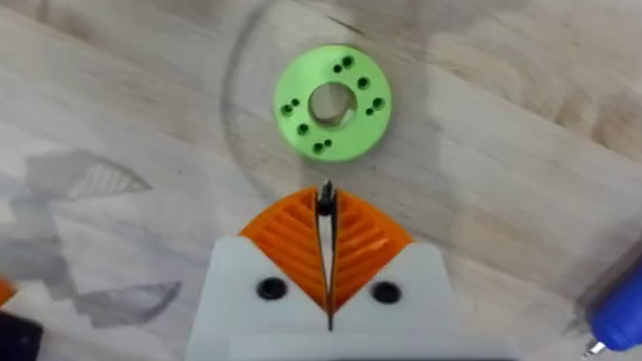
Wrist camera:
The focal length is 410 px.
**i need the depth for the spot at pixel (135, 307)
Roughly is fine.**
40 cm.

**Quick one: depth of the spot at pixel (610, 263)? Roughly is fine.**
38 cm.

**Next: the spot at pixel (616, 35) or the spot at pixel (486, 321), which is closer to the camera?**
The spot at pixel (616, 35).

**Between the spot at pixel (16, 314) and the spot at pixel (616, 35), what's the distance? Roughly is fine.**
58 cm.

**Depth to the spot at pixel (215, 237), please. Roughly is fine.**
38 cm.

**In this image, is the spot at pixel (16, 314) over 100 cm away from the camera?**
Nope.

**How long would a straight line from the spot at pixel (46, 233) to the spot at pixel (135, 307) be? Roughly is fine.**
11 cm.

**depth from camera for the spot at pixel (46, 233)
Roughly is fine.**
38 cm.

